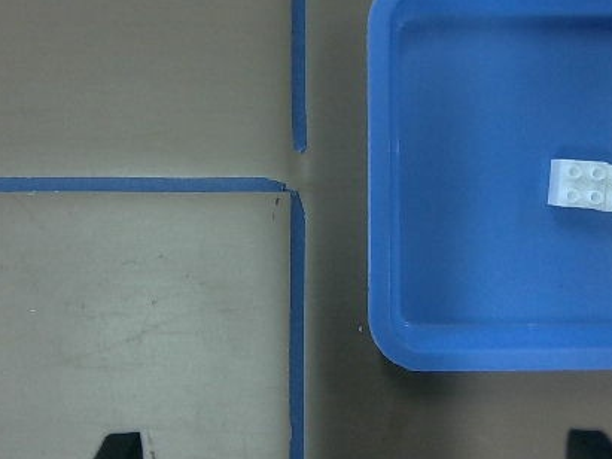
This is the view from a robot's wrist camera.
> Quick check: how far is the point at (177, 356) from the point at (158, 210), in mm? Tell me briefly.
The Euclidean distance from the point at (177, 356) to the point at (158, 210) measures 104 mm.
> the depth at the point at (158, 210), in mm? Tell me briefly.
The distance between the lens and the point at (158, 210) is 485 mm.
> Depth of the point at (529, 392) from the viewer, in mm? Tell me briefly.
Relative to the camera, the point at (529, 392) sits at a depth of 500 mm.
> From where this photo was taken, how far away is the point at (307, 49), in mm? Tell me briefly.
The estimated depth of the point at (307, 49) from the camera is 475 mm.
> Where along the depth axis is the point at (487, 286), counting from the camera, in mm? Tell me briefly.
The point at (487, 286) appears at a camera distance of 492 mm.
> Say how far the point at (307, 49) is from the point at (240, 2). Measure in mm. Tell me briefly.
Taking depth into account, the point at (307, 49) and the point at (240, 2) are 57 mm apart.
